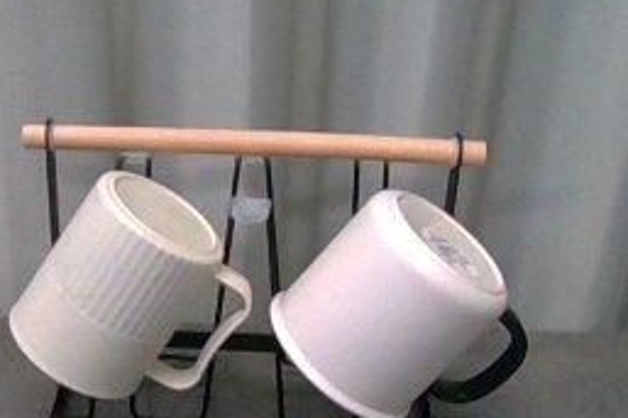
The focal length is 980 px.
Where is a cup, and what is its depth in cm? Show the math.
Pixel: (133, 262)
Opposite edges: (74, 390), (197, 211)
Apparent size = sqrt((197 - 74)^2 + (390 - 211)^2) = 217 px
Real size ≈ 11.5 cm
Distance = focal length * real size / apparent size = 980 * 11.5 / 217 = 51.9 cm
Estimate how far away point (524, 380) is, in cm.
63.9
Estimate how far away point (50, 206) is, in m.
0.554
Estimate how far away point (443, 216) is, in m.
0.505
